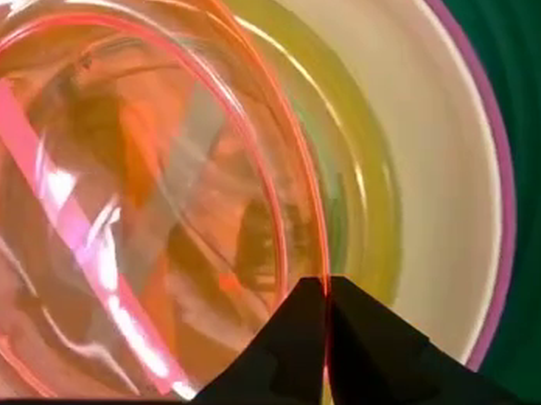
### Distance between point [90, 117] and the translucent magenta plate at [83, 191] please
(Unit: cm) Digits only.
2.2

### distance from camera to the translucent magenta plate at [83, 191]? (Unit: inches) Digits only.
5.9

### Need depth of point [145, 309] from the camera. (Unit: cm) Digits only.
14.8

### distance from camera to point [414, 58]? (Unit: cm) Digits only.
14.6

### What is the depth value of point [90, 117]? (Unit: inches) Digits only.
5.9

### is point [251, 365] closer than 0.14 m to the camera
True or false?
True

